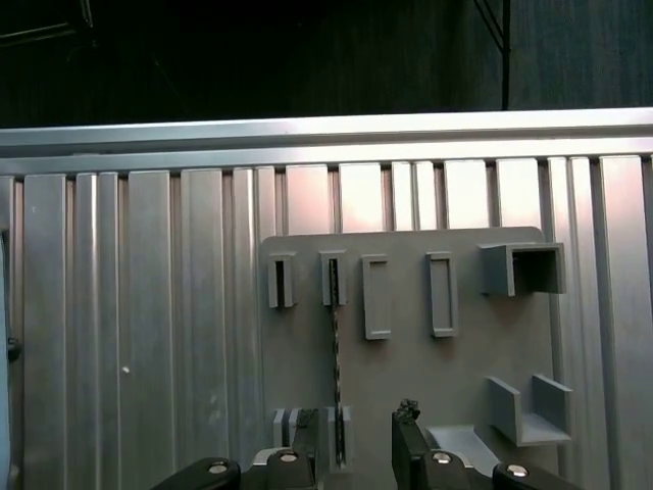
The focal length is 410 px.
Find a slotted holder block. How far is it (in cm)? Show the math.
Position in the image: (547, 424)
Endpoints: (491, 413), (570, 408)
Span in the image = sqrt((570 - 491)^2 + (413 - 408)^2) = 79 px
True span: about 5.0 cm
Depth = focal length * true span / span in the image = 410 * 5.0 / 79 = 25.9 cm
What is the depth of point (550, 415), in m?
0.268
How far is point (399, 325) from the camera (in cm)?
29.2
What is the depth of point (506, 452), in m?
0.290
